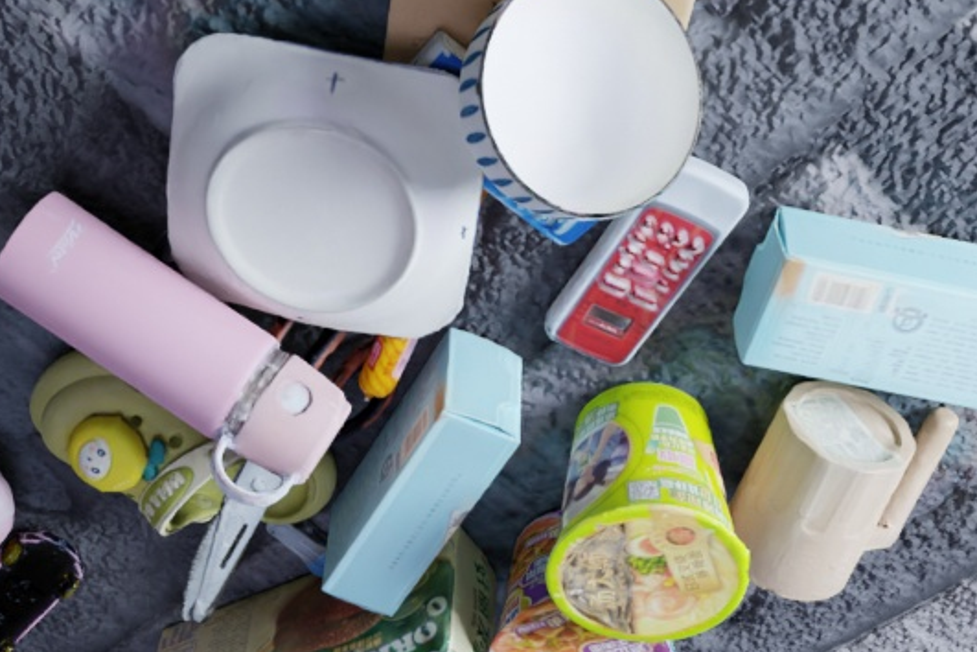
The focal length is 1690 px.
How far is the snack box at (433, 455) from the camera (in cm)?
100.0
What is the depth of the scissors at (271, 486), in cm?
97.9
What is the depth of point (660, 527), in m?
0.912
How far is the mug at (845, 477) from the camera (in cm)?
99.1
